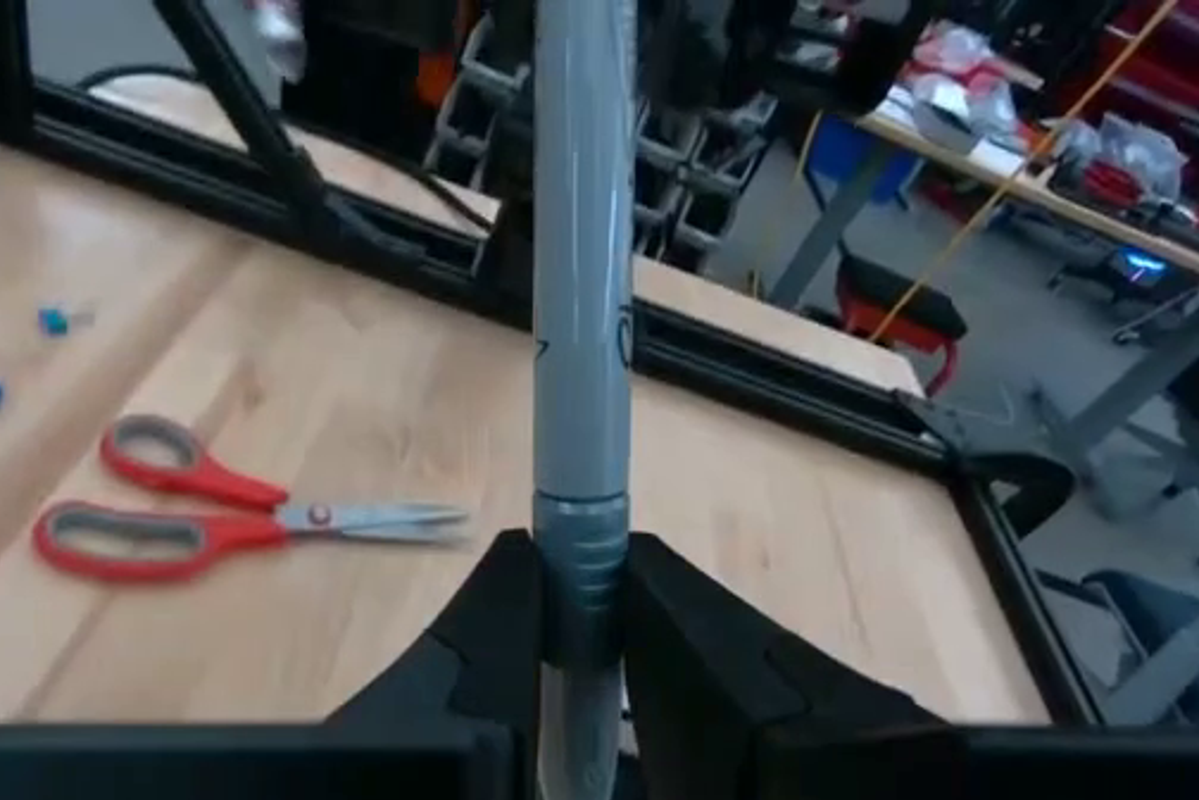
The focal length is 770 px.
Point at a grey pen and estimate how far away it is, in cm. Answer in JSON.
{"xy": [581, 310], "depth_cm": 9.0}
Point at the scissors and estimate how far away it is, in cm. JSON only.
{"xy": [234, 498], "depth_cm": 35.3}
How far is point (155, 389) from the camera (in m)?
0.393
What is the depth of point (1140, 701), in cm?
119.6
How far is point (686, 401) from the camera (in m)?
0.545
